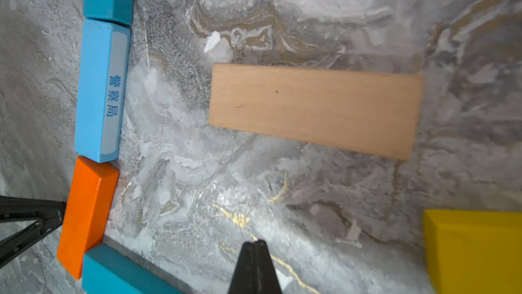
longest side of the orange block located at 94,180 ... 9.0cm.
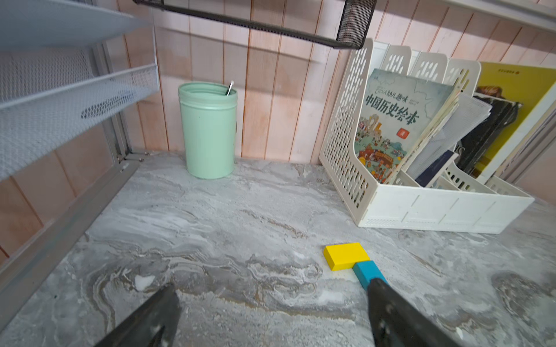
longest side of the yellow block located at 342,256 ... 6.3cm.
